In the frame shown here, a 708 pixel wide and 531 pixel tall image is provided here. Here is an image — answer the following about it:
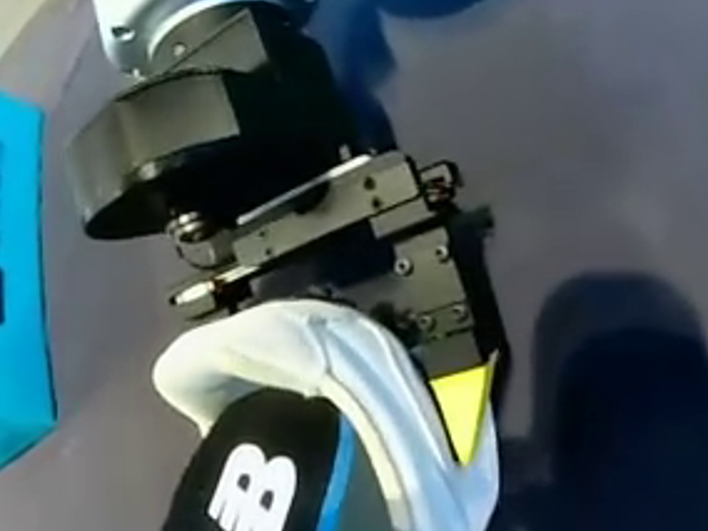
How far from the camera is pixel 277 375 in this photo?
14.0 cm

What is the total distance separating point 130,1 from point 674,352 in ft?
0.824

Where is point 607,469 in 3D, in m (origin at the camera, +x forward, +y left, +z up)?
(0.180, -0.101, -0.077)

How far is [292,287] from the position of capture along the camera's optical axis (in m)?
0.270

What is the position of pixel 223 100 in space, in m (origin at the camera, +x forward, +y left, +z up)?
(0.138, 0.035, 0.046)

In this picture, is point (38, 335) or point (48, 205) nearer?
point (38, 335)

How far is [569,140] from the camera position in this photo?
8.81 inches

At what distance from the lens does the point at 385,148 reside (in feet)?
0.878

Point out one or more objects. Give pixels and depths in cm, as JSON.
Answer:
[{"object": "shoe", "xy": [292, 345], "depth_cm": 14.4}]

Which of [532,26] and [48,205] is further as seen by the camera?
[48,205]

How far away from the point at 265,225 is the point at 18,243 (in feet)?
1.097

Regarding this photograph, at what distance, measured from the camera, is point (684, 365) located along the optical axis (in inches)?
6.96

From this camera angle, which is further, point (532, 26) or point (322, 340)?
point (532, 26)

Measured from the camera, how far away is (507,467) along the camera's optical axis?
0.199m

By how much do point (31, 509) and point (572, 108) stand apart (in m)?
0.480

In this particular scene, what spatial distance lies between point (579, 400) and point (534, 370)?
0.075 ft

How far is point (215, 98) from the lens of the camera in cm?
13.7

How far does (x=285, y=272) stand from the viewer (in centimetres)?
27.1
